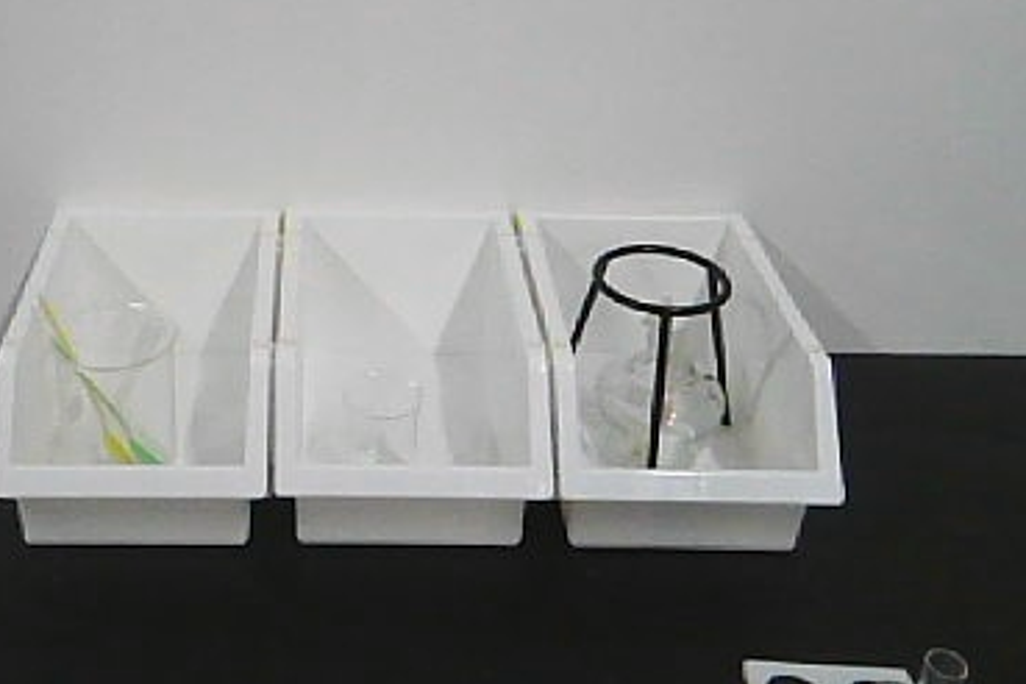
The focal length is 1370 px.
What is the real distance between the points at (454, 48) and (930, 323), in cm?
40.8
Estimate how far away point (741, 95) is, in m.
0.901
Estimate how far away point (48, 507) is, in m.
0.772
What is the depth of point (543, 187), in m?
0.926
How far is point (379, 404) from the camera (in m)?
0.903
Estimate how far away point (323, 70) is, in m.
0.900
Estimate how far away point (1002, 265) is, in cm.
95.7
